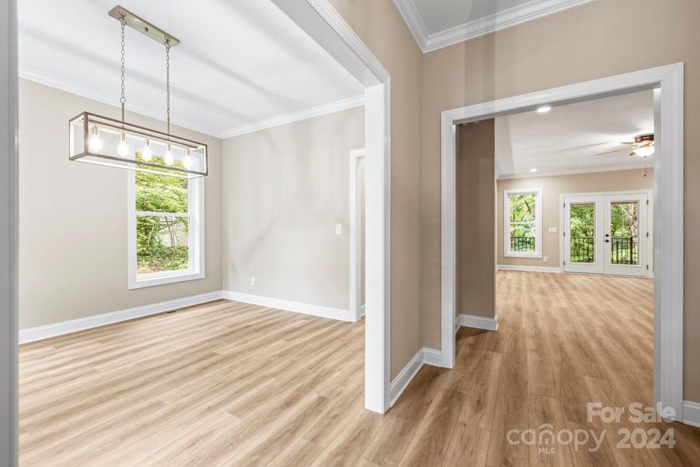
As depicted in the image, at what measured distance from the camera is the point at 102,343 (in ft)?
10.0

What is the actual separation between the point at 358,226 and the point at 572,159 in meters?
5.97

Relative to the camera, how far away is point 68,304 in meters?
3.34

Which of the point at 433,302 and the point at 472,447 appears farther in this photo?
the point at 433,302

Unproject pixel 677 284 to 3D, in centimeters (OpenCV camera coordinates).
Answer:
(196, 30, 176)

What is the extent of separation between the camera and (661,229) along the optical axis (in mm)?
1807

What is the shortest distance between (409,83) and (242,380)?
8.87 feet

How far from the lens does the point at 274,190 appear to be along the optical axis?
14.6ft

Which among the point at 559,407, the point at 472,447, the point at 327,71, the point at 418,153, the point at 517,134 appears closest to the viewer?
the point at 472,447

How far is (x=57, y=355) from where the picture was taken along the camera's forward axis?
279 cm

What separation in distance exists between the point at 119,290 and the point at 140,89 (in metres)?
2.47

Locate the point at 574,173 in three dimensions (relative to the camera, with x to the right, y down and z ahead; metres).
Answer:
(5.92, -1.57, 7.80)

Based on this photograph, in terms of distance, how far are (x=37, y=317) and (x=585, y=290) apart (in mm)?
8120

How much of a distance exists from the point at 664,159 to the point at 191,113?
4.89m

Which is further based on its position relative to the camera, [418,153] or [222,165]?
[222,165]

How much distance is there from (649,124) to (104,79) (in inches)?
295

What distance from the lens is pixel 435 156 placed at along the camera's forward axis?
2547 mm

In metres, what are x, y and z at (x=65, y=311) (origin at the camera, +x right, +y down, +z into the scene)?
(-3.19, 0.88, 3.31)

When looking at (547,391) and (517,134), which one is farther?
(517,134)

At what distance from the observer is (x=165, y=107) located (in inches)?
158

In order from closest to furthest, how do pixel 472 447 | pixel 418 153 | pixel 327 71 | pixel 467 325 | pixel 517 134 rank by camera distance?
pixel 472 447
pixel 418 153
pixel 327 71
pixel 467 325
pixel 517 134

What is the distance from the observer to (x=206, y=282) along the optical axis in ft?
15.7

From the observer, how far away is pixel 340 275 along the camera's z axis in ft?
12.8
